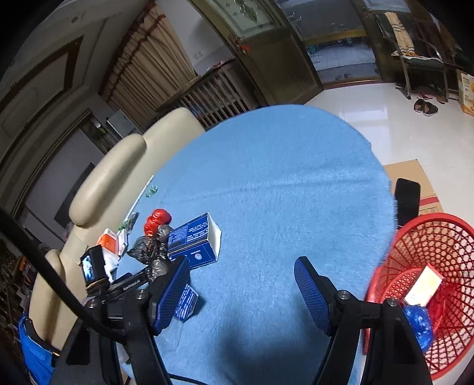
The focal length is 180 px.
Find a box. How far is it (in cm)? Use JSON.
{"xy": [196, 240], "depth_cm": 27.4}
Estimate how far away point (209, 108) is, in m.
2.161
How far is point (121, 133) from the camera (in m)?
3.556
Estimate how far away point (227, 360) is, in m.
0.166
